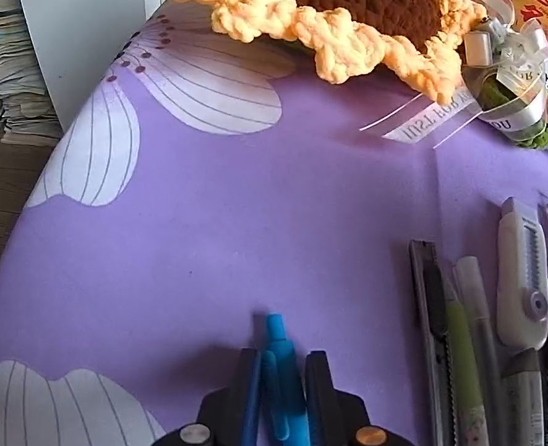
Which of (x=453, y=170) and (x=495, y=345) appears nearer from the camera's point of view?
(x=495, y=345)

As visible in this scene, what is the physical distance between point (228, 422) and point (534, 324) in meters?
0.130

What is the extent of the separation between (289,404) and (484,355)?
80mm

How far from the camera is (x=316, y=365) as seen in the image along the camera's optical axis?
0.356 feet

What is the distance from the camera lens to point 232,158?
170 mm

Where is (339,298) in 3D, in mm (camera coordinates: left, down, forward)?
(-25, 28, 139)

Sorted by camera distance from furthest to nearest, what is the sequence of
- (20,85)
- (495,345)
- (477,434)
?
(20,85) → (495,345) → (477,434)

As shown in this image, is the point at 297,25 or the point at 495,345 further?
the point at 297,25

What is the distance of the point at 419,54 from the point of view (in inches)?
7.43

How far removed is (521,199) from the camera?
18.4 centimetres

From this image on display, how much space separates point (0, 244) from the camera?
2.226ft

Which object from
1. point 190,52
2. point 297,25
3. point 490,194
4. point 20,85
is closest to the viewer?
point 297,25

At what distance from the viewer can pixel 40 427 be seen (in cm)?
9.8

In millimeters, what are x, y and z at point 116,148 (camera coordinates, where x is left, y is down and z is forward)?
(73, -36, 165)

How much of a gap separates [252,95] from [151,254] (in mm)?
103

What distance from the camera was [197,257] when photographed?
0.141m

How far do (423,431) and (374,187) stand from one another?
10.8cm

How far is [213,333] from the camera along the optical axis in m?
0.126

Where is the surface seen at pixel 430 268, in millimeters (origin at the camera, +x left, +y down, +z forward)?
(-63, 17, 142)

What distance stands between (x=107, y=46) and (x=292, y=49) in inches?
18.16

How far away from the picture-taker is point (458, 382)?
0.119m

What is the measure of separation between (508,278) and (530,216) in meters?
0.044
